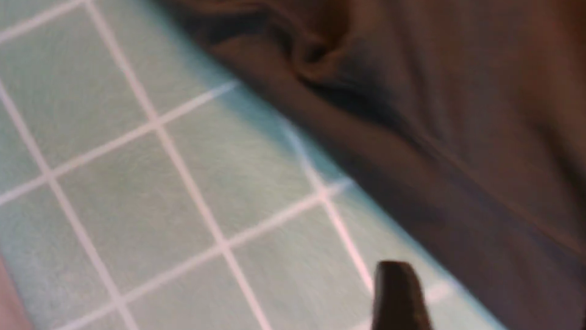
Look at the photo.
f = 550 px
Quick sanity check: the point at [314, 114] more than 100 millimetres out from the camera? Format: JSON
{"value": true}
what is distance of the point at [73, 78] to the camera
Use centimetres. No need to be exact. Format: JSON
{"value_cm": 20}
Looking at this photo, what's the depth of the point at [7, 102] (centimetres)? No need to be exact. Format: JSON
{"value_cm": 20}
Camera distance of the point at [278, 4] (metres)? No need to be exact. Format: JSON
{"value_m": 0.20}
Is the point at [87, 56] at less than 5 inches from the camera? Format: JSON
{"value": false}
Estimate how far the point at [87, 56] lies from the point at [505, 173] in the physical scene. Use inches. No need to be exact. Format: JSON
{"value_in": 6}
